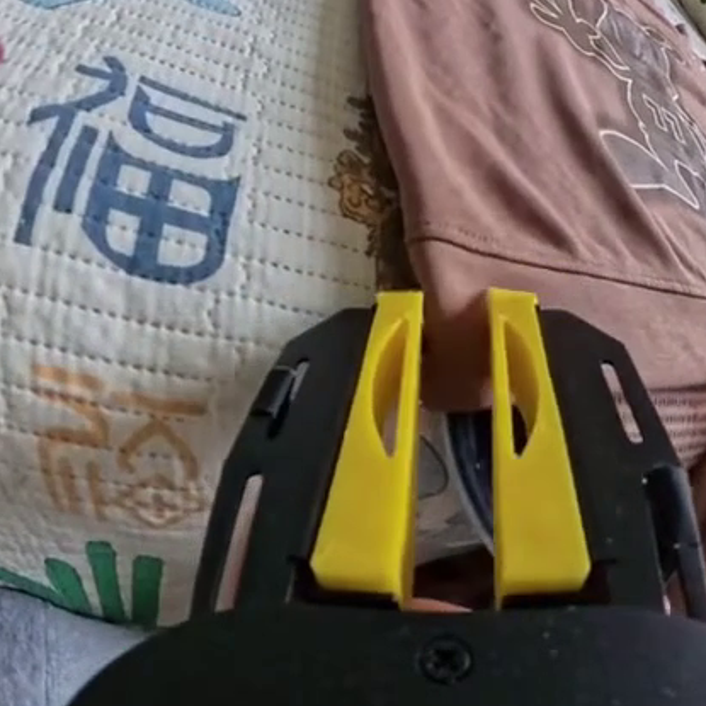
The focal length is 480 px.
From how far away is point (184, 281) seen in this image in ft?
0.70

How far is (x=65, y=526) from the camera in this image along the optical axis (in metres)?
0.23

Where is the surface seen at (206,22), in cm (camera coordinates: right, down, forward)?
(-10.9, -21.3, 27.0)

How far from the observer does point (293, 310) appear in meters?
0.23

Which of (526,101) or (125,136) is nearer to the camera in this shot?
(125,136)

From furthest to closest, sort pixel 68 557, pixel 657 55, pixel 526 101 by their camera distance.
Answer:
pixel 657 55
pixel 526 101
pixel 68 557

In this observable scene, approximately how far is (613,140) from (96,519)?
20.58 inches

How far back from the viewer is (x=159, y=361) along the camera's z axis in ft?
0.68

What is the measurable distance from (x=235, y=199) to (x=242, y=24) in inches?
6.14

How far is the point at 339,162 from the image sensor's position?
0.887 feet

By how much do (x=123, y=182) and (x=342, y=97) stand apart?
16.3 centimetres

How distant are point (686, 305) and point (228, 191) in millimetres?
378

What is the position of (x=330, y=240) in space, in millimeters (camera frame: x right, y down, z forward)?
(-13, -58, 249)

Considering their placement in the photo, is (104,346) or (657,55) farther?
(657,55)

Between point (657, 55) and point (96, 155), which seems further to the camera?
point (657, 55)

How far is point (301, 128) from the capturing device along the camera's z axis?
0.27 m

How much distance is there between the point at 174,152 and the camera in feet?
0.75

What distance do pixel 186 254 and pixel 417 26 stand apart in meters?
0.28

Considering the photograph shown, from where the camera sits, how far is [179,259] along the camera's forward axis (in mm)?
214

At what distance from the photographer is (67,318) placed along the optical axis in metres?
0.19

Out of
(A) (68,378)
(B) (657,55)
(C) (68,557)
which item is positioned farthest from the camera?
(B) (657,55)

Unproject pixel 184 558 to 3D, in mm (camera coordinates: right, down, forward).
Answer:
(-103, 122, 270)

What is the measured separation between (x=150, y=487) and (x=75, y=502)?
4.0cm
